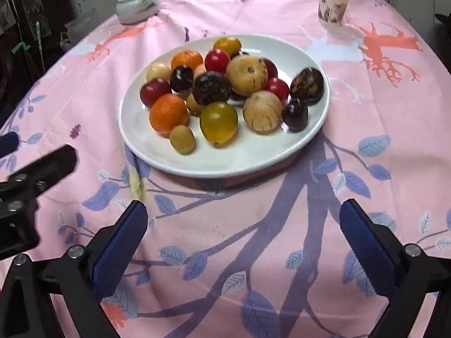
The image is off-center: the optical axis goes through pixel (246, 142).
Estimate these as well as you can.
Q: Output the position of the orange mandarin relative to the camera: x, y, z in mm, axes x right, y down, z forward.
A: (-80, -26, 236)
